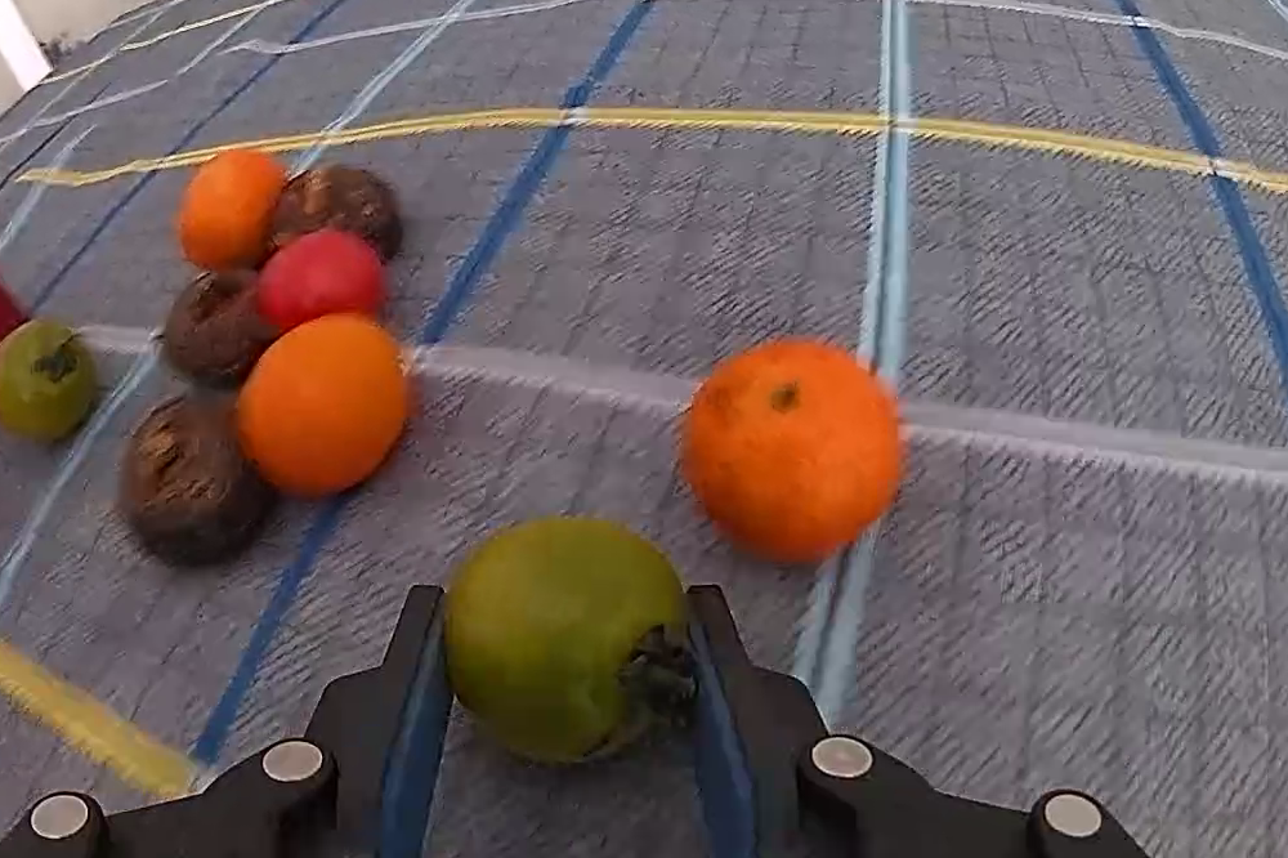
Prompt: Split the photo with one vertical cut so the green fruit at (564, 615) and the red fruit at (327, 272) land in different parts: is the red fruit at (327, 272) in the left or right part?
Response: left

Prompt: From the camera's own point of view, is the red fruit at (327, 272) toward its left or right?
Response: left

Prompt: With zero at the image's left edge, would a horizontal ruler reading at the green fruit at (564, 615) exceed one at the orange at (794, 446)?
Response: no

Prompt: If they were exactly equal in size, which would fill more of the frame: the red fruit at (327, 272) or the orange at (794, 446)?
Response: the orange

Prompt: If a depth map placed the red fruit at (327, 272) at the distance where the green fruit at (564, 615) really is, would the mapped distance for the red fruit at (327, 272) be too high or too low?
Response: too low

